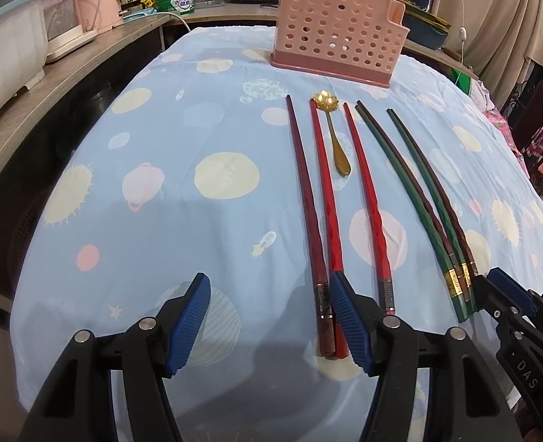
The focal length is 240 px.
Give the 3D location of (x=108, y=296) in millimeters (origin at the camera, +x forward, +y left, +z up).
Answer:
(115, 97, -46)

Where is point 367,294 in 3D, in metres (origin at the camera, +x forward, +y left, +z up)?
(0.131, -0.057, -0.044)

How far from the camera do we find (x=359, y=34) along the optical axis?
0.744 ft

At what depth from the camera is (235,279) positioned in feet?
0.427

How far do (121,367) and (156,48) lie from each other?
76.9 centimetres

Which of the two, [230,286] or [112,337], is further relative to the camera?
[230,286]

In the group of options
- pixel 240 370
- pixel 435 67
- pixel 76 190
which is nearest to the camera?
pixel 240 370

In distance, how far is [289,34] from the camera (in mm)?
241

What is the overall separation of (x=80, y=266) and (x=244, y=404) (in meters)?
0.131

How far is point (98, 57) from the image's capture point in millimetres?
238

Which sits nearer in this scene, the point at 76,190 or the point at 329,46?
the point at 76,190

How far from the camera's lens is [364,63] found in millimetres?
265

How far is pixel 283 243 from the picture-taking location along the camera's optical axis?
14.4 cm

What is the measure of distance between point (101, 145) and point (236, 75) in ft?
0.578

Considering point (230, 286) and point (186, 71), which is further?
point (186, 71)

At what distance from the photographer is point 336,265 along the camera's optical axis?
0.451 feet

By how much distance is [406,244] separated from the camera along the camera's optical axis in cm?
15.1

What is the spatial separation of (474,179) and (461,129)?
11.6 cm

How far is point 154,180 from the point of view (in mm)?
161

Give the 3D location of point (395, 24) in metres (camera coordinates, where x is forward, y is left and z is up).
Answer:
(0.206, -0.166, 0.256)

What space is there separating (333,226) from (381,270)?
42 mm

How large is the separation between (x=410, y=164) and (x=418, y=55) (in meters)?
0.731

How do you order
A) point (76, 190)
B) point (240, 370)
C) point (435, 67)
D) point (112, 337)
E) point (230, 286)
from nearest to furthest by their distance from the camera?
point (112, 337) → point (240, 370) → point (230, 286) → point (76, 190) → point (435, 67)
